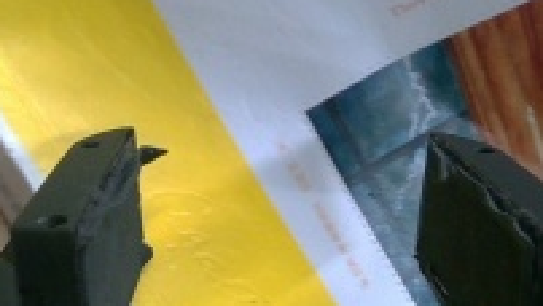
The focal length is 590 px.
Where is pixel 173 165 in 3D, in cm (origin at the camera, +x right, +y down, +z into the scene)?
(-2.1, 0.3, 12.4)

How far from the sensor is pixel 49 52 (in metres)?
0.118

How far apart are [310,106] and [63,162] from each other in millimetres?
62

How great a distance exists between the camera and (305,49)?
0.426 ft

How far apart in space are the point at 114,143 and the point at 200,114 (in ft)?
0.124

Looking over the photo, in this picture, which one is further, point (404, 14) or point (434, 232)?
point (404, 14)

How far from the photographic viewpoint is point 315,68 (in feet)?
0.428

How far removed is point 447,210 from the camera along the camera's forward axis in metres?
0.093

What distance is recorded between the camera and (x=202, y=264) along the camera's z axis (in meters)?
0.119

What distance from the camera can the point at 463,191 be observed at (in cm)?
8.7

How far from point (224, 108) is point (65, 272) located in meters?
0.065

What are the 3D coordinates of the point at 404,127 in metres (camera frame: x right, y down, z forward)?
(0.030, -0.006, 0.134)

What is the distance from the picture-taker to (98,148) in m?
0.090

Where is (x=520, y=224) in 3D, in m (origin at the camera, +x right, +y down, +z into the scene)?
(0.031, 0.009, 0.074)

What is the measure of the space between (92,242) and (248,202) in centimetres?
5.8

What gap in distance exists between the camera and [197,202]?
124 millimetres

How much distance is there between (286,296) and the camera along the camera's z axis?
12.6 cm

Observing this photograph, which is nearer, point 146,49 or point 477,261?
point 477,261

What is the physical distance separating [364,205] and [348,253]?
0.039ft

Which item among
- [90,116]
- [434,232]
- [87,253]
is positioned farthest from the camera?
[90,116]

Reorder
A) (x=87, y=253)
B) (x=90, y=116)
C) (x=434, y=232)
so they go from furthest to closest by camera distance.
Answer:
(x=90, y=116) > (x=434, y=232) > (x=87, y=253)

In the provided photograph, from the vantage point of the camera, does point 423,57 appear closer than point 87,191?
No
